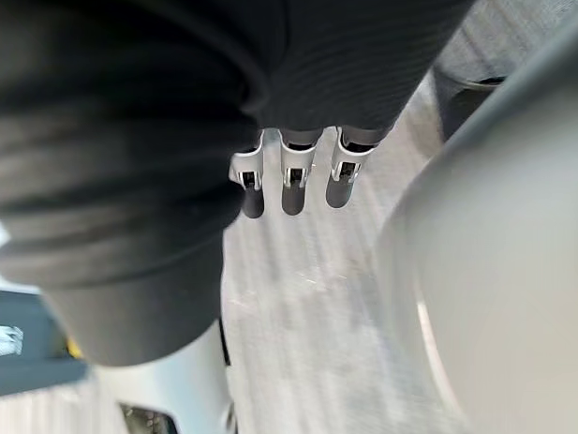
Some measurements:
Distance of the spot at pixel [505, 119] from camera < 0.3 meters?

Yes

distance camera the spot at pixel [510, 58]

0.571 meters

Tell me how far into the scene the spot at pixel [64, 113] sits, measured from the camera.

0.040 meters

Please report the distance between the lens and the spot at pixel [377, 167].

0.653 meters

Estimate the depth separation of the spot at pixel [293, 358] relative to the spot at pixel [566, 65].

0.496 meters

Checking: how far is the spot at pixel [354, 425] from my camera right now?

0.560 meters

